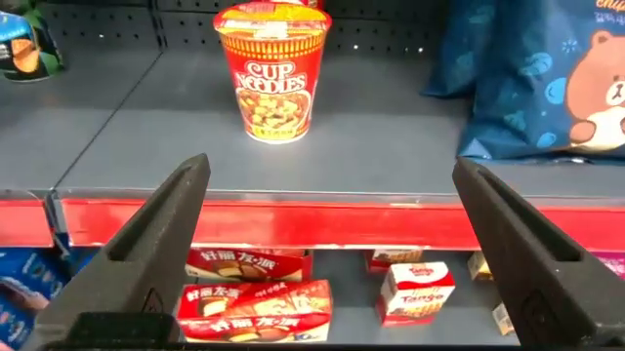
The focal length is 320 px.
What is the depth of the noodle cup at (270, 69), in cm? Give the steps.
Physical size ≈ 7.5 cm
Edges: (227, 60), (317, 80)
Size in the image = √((317 − 227)² + (80 − 60)²) = 92 px
Depth = focal length × physical size / size in the image = 320 × 7.5 / 92 = 26.1 cm
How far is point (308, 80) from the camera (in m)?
0.26
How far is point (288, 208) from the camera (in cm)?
25.4
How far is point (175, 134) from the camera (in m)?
0.32
